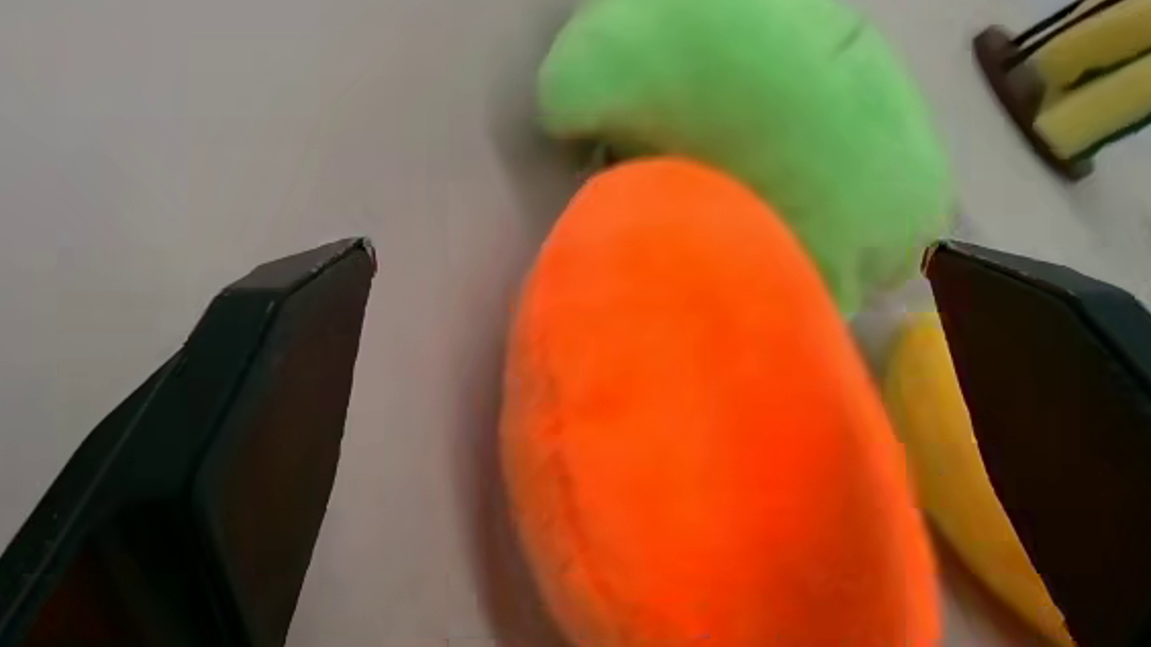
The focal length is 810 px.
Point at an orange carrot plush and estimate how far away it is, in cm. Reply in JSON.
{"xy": [723, 525], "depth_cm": 11.3}
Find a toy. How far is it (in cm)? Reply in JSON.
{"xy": [694, 52], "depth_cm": 16.6}
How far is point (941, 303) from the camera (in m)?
0.103
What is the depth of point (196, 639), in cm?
6.4
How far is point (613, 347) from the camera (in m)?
0.125
